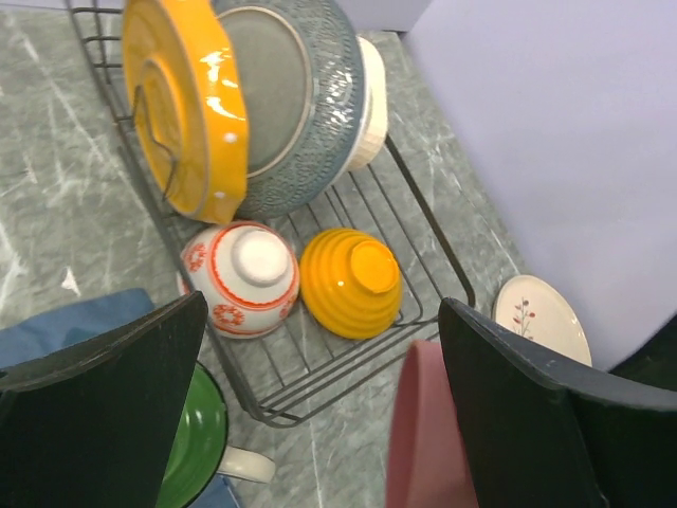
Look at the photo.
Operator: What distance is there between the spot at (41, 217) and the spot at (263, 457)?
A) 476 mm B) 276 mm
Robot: B
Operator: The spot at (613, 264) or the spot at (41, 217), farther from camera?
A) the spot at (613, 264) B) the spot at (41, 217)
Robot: A
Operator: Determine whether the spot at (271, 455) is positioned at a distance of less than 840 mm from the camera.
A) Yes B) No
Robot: A
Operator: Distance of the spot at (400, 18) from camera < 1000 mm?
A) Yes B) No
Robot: A
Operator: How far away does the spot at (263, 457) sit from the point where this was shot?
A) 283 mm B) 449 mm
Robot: A
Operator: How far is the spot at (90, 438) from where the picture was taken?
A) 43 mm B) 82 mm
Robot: B
